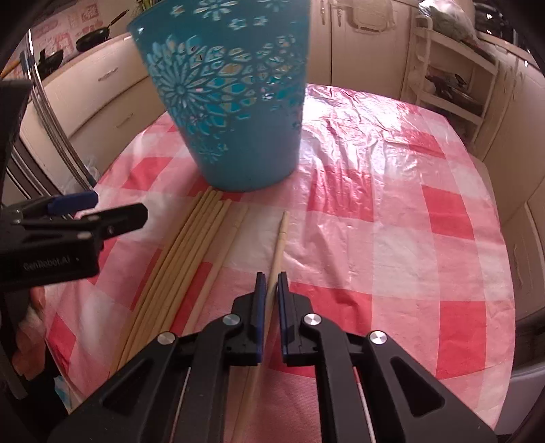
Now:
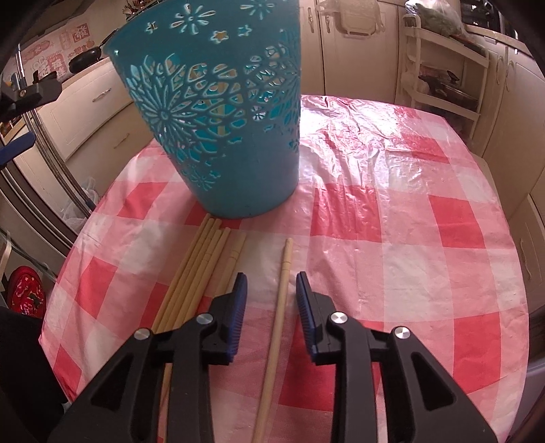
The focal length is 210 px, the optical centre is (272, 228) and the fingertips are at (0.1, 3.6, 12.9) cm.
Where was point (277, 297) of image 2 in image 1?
[272, 264]
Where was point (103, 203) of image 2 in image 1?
[107, 176]
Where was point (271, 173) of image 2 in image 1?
[275, 150]
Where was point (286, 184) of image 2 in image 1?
[288, 162]
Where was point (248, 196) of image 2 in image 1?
[251, 170]
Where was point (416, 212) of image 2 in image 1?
[409, 199]
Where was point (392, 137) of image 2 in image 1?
[392, 129]
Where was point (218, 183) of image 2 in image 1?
[224, 156]
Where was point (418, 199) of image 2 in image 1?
[411, 188]
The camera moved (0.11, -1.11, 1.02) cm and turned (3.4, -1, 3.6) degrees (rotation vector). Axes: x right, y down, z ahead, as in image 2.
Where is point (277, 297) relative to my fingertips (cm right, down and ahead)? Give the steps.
In image 1: (272, 264)
Lens distortion: too large to triangulate
Estimated depth ~ 12.5 cm
Right of the camera ~ 0.3 cm
Down from the camera ~ 4.3 cm
Offset = (right, down, depth) - fingertips = (0.3, 4.3, 12.5) - (0.1, 3.6, 12.9) = (0.2, 0.7, -0.4) cm
Between the fingers? yes
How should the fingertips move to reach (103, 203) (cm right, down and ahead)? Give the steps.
In image 1: (107, 176)
Lens distortion: too large to triangulate
Estimated depth ~ 21.9 cm
Right of the camera ~ -23.5 cm
Down from the camera ~ -3.5 cm
Offset = (right, down, depth) - fingertips = (-23.5, -3.5, 21.9) - (0.1, 3.6, 12.9) = (-23.6, -7.1, 9.0) cm
Between the fingers? no
